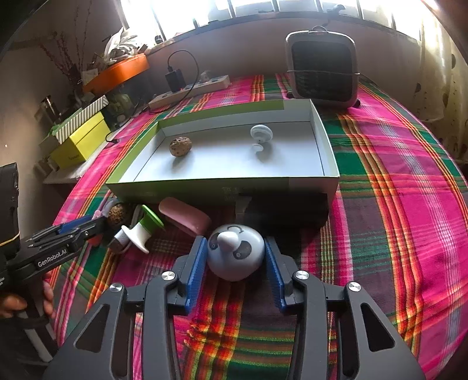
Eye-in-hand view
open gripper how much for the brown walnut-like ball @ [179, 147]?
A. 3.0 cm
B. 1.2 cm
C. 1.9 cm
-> A.
